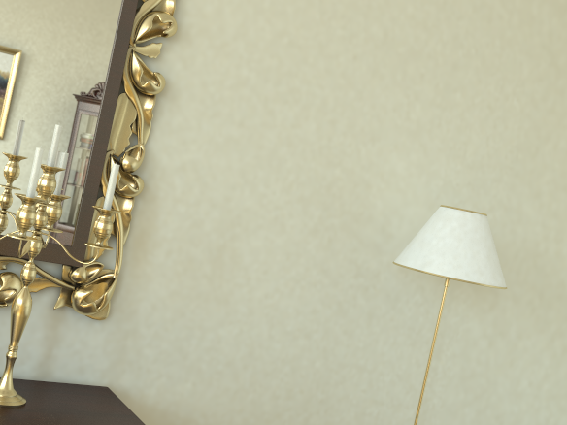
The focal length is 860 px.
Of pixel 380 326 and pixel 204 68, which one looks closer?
pixel 204 68

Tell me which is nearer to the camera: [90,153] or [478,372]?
[90,153]

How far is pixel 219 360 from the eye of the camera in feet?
9.53

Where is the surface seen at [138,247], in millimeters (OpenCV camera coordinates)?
(-462, 113, 2715)

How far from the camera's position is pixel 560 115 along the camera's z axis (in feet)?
11.6

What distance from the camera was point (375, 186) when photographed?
123 inches

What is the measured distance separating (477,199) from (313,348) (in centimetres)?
88

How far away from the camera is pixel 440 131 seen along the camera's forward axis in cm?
324

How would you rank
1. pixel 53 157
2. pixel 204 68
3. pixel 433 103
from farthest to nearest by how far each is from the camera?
pixel 433 103
pixel 204 68
pixel 53 157

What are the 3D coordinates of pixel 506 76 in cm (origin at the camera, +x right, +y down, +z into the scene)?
(85, -52, 336)

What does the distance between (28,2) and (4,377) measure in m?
1.05

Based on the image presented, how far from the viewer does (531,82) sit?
3.43m

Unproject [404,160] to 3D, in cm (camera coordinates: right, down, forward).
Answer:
(44, -19, 318)

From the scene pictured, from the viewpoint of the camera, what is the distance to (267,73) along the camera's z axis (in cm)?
286

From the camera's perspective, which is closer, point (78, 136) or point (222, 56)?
point (78, 136)

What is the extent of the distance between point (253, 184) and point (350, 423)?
992 mm

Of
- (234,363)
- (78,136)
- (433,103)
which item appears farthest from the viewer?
(433,103)

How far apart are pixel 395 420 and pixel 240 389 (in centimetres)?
70

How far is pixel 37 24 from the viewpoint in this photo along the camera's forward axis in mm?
2427

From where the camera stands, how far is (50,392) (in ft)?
8.05

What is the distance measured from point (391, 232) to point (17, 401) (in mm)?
1505

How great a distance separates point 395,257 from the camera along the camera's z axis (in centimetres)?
321

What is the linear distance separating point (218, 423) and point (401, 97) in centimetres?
132
